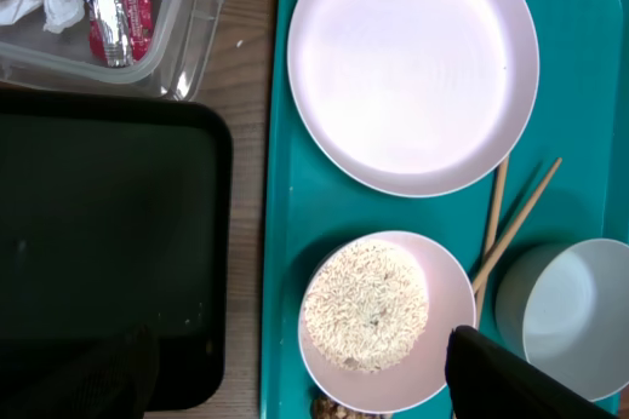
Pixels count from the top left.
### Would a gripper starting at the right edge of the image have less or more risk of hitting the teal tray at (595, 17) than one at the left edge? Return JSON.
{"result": "more"}

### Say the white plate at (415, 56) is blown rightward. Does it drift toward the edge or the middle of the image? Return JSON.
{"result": "the edge"}

